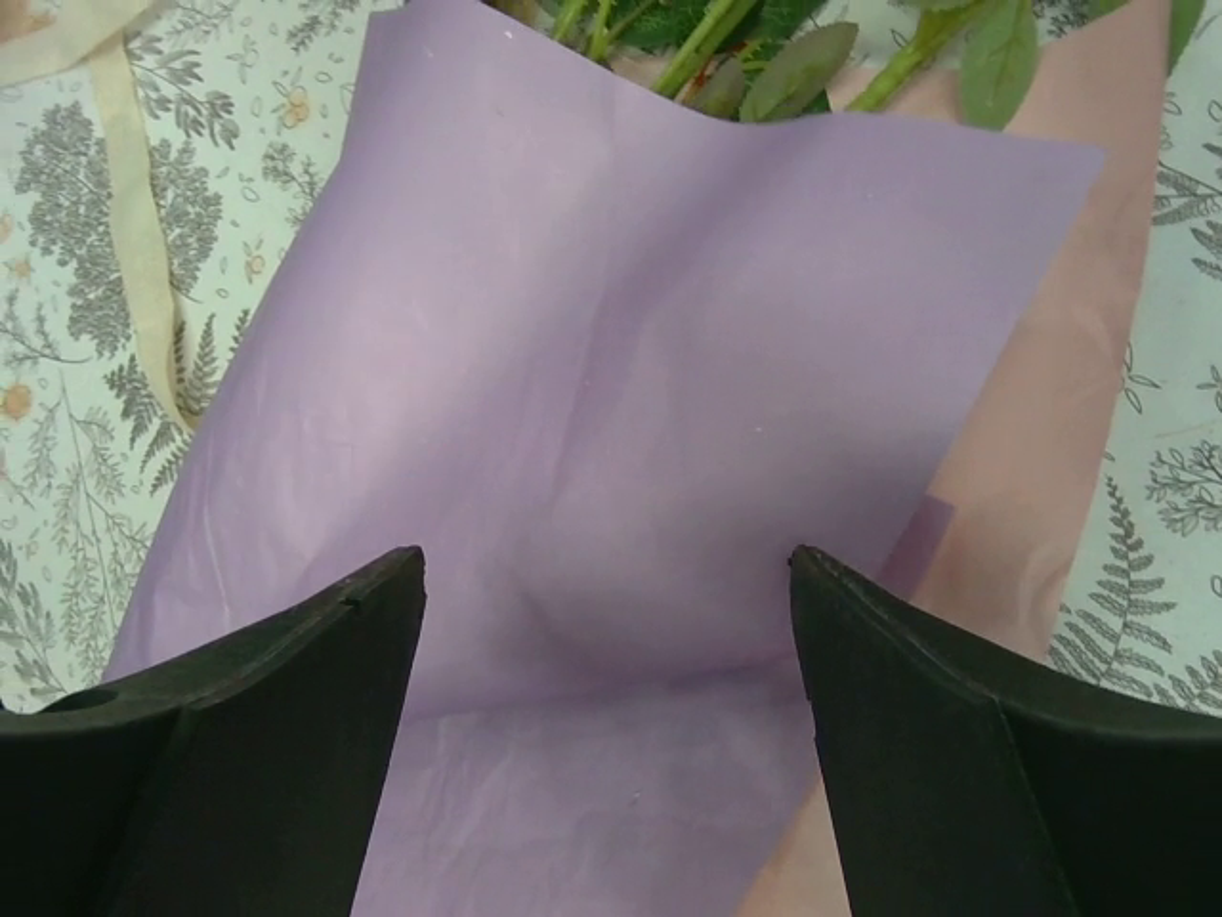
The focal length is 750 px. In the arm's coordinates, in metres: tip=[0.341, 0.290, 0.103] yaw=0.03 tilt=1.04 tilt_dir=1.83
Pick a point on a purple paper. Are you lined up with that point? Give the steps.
Purple paper: pixel (468, 383)
Spot straight below the gripper: (713, 562)
Error right in the image ≈ -0.049 m
Error up in the image ≈ 0.046 m
Image right, in the arm's axes = (cos(yaw), sin(yaw)) = (cos(0.03), sin(0.03)) = (1.000, 0.030)
Image up, in the arm's axes = (-sin(yaw), cos(yaw)) = (-0.030, 1.000)
Move = error right × image right + error up × image up = -0.049 × (1.000, 0.030) + 0.046 × (-0.030, 1.000) = (-0.050, 0.045) m
Goal = tip + move = (0.341, 0.290) + (-0.050, 0.045) = (0.291, 0.335) m
Length of the move = √((-0.050)² + 0.045²) = 0.067 m
Lined up (within 0.02 m)? 0.067 ≥ 0.02, so no
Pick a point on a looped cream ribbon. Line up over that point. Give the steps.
Looped cream ribbon: pixel (86, 29)
Spot straight below the gripper: (713, 562)
Error right in the image ≈ -0.300 m
Error up in the image ≈ 0.253 m
Image right, in the arm's axes = (cos(yaw), sin(yaw)) = (cos(0.03), sin(0.03)) = (1.000, 0.030)
Image up, in the arm's axes = (-sin(yaw), cos(yaw)) = (-0.030, 1.000)
Move = error right × image right + error up × image up = -0.300 × (1.000, 0.030) + 0.253 × (-0.030, 1.000) = (-0.308, 0.244) m
Goal = tip + move = (0.341, 0.290) + (-0.308, 0.244) = (0.033, 0.534) m
Length of the move = √((-0.308)² + 0.244²) = 0.393 m
Lined up before the move (within 0.02 m)? 0.393 ≥ 0.02, so no
